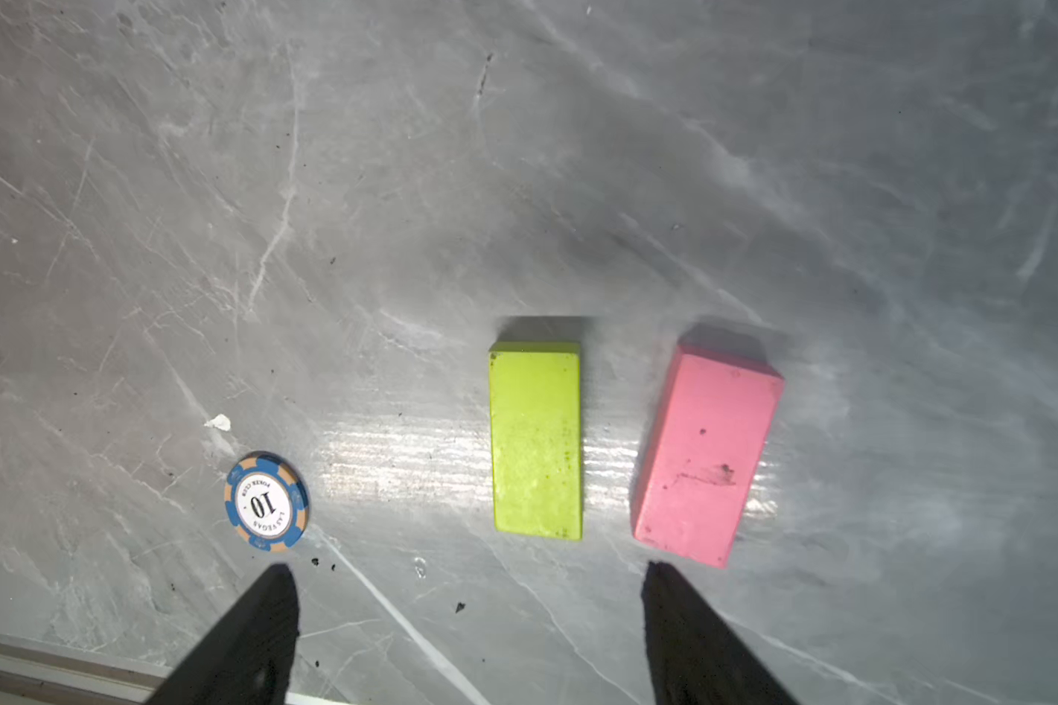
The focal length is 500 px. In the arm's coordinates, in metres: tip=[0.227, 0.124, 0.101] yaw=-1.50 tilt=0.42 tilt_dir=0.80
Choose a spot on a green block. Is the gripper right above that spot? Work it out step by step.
Green block: at (532, 368)
Spot straight below the gripper: (527, 430)
Offset right in the picture ~ 0.001 m
Offset up in the picture ~ 0.020 m
Picture right, in the arm's axes = (cos(yaw), sin(yaw)) = (cos(-1.50), sin(-1.50)) = (0.071, -0.997)
Picture up, in the arm's axes = (-sin(yaw), cos(yaw)) = (0.997, 0.071)
Move = offset right * picture right + offset up * picture up = 0.001 * (0.071, -0.997) + 0.020 * (0.997, 0.071) = (0.020, 0.000) m
Target = tip + move = (0.227, 0.124) + (0.020, 0.000) = (0.247, 0.124) m
Distance to move = sqrt(0.020**2 + 0.000**2) = 0.02000 m
Lined up (within 0.02 m)? 0.02000 >= 0.02, so no
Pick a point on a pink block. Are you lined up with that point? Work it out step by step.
Pink block: at (721, 390)
Spot straight below the gripper: (527, 430)
Offset right in the picture ~ 0.057 m
Offset up in the picture ~ 0.018 m
Picture right, in the arm's axes = (cos(yaw), sin(yaw)) = (cos(-1.50), sin(-1.50)) = (0.071, -0.997)
Picture up, in the arm's axes = (-sin(yaw), cos(yaw)) = (0.997, 0.071)
Move = offset right * picture right + offset up * picture up = 0.057 * (0.071, -0.997) + 0.018 * (0.997, 0.071) = (0.022, -0.056) m
Target = tip + move = (0.227, 0.124) + (0.022, -0.056) = (0.249, 0.068) m
Distance to move = sqrt(0.022**2 + (-0.056)**2) = 0.060 m
Lined up (within 0.02 m)? 0.060 >= 0.02, so no
